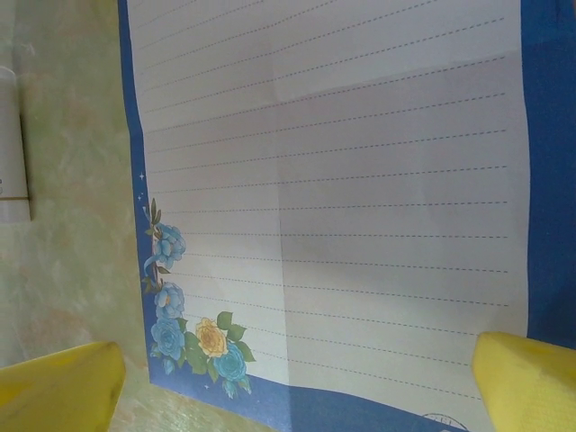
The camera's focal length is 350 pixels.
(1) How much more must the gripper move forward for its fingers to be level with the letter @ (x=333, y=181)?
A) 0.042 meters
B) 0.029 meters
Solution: A) 0.042 meters
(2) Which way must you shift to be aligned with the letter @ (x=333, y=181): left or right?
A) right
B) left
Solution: A) right
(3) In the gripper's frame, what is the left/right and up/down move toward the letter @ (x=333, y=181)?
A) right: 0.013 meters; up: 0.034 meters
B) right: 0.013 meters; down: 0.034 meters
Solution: A) right: 0.013 meters; up: 0.034 meters
